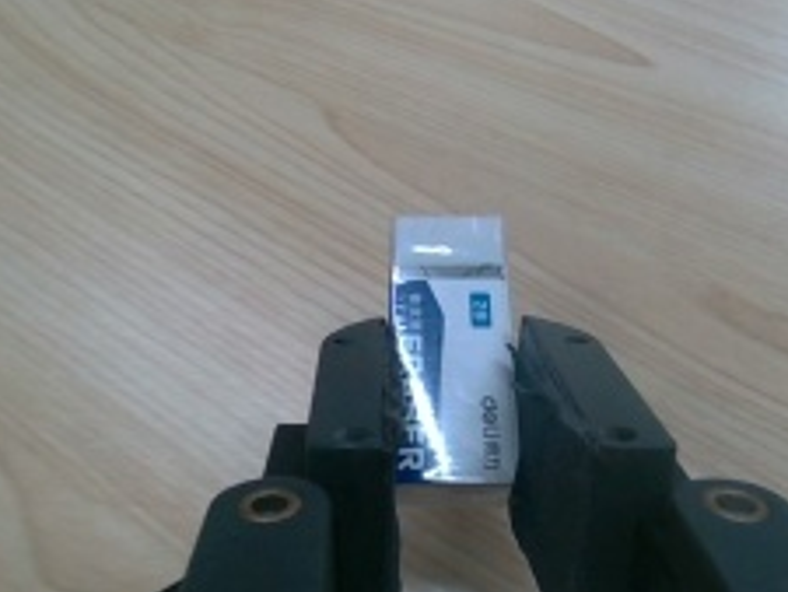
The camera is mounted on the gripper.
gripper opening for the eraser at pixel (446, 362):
14 mm
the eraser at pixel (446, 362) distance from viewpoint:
96 mm
